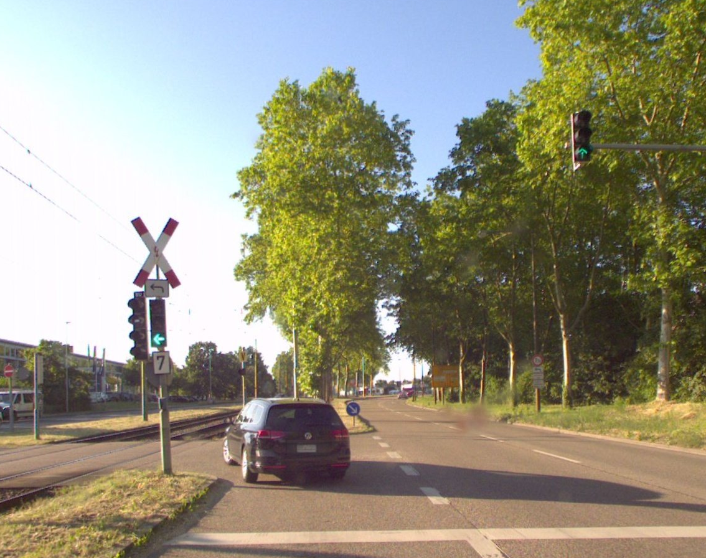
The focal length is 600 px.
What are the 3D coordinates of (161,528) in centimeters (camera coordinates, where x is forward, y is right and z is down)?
(630, -216, 274)

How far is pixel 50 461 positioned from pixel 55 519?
8.60 meters

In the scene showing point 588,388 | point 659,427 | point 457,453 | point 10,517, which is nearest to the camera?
point 10,517

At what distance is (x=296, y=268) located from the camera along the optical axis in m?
32.1

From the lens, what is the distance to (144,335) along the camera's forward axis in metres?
37.3

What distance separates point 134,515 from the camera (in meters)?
6.46

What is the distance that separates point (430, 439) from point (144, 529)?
578 inches

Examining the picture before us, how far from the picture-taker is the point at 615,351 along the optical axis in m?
44.9

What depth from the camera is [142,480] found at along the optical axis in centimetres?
930

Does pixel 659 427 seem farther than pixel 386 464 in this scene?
Yes

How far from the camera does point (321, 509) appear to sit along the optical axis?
24.5 feet

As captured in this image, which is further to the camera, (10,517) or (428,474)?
(428,474)

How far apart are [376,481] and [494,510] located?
9.89 ft

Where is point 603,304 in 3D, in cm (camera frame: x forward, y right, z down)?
(5108, 2046, 230)

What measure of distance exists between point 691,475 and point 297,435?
724 centimetres

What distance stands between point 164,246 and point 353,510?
579 cm

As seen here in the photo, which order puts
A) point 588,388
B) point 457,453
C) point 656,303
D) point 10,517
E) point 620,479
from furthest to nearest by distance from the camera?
point 588,388
point 656,303
point 457,453
point 620,479
point 10,517

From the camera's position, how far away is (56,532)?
571 cm

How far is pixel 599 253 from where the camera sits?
45472mm

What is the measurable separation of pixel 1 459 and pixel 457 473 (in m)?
12.0

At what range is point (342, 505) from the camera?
7801mm

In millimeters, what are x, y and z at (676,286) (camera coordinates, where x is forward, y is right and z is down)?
(27081, 13838, 487)

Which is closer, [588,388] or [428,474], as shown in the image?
[428,474]
